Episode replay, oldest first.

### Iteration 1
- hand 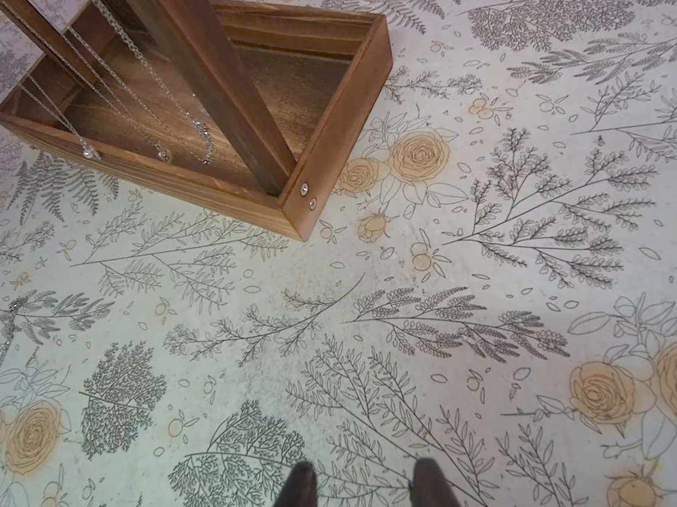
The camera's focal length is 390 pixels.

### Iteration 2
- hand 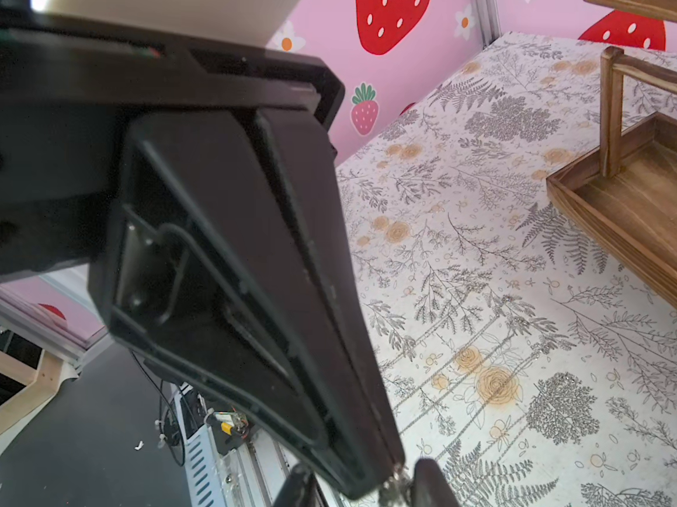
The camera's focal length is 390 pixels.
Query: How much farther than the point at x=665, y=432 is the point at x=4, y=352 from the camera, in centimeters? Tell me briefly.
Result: Roughly 40.4cm farther from the camera.
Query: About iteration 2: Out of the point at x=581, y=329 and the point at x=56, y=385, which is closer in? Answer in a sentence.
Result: The point at x=581, y=329 sits closer.
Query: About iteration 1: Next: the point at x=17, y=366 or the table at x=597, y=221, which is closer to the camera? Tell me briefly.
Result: Should be the table at x=597, y=221.
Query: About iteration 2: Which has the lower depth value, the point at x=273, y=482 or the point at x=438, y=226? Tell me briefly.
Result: Closer: the point at x=273, y=482
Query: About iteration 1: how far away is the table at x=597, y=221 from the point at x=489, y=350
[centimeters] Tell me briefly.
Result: Around 9.1cm.
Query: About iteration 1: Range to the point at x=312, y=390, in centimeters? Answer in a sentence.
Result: The camera is 21.3cm from the point at x=312, y=390.
